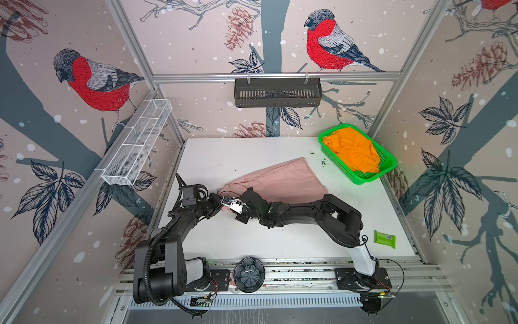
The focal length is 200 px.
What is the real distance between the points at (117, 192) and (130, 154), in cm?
15.5
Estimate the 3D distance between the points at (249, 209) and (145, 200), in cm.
54.2
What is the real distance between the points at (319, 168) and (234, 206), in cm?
53.9
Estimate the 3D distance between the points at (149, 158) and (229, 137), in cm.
47.4
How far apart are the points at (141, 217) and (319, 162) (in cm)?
92.8
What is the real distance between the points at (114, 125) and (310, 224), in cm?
79.1
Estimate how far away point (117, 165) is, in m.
0.699
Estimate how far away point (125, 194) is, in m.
0.790
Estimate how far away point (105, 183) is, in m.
0.643
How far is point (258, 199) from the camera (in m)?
0.698
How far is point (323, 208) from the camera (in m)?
0.550
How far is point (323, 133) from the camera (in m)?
1.149
